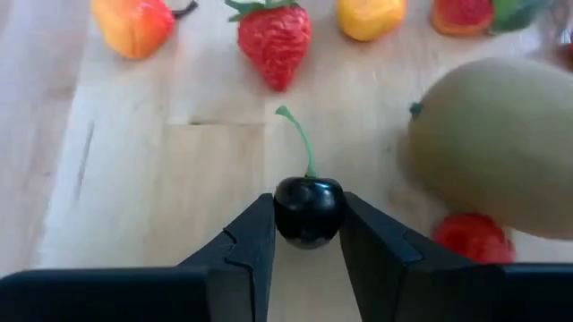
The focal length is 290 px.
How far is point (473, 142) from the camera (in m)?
0.085
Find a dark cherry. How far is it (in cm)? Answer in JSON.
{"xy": [307, 209], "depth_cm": 9.4}
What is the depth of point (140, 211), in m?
0.119
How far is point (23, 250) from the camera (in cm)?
11.5
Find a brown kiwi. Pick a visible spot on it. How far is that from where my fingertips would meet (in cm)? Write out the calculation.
Where the fingertips would meet: pixel (311, 210), depth ≈ 10.9 cm
Brown kiwi: pixel (494, 143), depth ≈ 8.4 cm
Forward = object depth - fingertip depth = 8.4 - 10.9 = -2.5 cm
Right of the fingertips ≈ 5.1 cm
Down from the fingertips ≈ -2.3 cm
Distance = √(forward² + right² + down²) = √((-2.5)² + 5.1² + (-2.3)²) = 6.1 cm
